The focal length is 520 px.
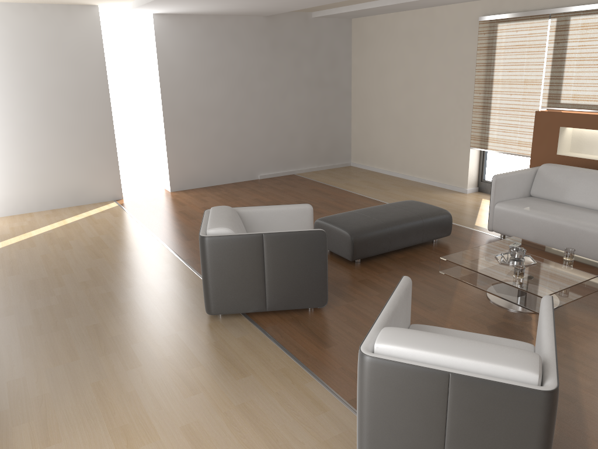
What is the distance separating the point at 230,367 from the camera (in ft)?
10.6

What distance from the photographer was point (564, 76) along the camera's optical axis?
5786mm

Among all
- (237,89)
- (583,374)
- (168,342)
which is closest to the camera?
(583,374)

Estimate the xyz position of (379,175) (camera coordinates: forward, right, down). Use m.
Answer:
(8.59, 1.33, -0.81)

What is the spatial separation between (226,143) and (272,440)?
6.08 m

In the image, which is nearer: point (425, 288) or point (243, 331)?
point (243, 331)

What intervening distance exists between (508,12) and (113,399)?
6.03 m

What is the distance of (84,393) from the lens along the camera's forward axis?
3.01 metres

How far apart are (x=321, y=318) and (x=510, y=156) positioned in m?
4.34

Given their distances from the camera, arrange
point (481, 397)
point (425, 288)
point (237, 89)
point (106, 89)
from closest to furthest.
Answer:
point (481, 397) → point (425, 288) → point (106, 89) → point (237, 89)

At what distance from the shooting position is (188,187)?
7965 mm

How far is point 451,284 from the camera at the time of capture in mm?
4339

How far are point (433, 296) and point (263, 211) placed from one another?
1.54 meters

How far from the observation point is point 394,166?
27.9ft

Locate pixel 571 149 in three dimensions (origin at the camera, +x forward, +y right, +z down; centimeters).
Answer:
(604, 317, -87)

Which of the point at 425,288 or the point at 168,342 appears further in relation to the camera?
the point at 425,288

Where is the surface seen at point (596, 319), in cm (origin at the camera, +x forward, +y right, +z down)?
(369, 212, 68)

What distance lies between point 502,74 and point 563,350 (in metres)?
4.21

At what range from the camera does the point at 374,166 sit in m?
8.95

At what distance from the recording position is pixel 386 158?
28.3 feet

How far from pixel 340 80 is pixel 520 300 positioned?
623 centimetres

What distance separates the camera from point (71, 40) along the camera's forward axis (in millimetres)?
6660

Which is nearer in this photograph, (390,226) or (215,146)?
(390,226)
